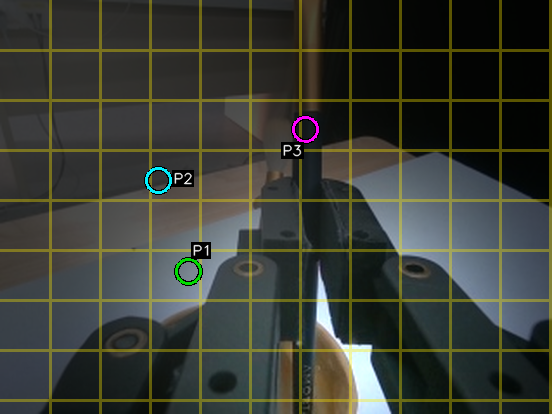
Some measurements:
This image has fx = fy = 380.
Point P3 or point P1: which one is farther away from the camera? point P1
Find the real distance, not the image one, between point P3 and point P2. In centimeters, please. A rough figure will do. 163
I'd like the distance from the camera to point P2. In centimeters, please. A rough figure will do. 162
